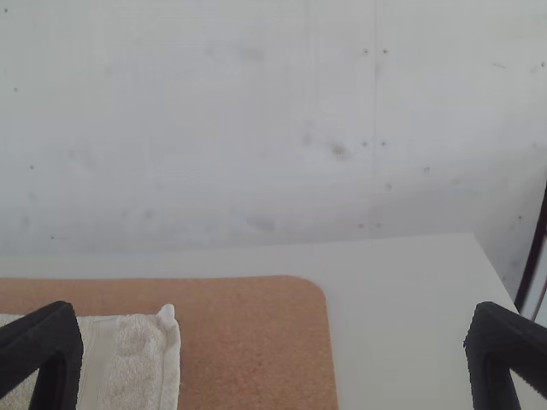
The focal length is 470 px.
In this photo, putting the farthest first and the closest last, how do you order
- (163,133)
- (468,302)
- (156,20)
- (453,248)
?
(163,133) → (156,20) → (453,248) → (468,302)

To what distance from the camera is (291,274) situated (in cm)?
46.7

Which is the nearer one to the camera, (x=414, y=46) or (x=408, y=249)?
(x=408, y=249)

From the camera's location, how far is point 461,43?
661 millimetres

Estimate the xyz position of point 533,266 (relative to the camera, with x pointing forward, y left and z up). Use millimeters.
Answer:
(855, -537, -109)

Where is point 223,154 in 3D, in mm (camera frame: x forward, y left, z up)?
(754, 90, 99)

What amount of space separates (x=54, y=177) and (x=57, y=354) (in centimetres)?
77.2

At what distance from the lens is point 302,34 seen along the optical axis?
65.9 centimetres

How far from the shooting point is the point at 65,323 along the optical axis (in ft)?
0.301

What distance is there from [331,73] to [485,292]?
16.60 inches

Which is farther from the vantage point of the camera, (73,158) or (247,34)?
(73,158)

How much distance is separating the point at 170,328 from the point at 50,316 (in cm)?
30.8

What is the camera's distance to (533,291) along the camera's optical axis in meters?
0.867

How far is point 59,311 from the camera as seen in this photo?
89 millimetres

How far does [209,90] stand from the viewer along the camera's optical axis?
701 millimetres

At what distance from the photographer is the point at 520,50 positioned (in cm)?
65.9

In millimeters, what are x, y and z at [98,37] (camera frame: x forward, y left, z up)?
(643, 285, 282)

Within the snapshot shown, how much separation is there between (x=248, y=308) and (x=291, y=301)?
0.126 ft

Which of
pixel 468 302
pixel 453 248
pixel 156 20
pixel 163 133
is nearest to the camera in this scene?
pixel 468 302

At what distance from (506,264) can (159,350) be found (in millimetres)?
768

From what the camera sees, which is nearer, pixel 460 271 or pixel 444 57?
pixel 460 271

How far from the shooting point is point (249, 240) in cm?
83.6

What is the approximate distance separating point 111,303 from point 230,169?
0.392 m
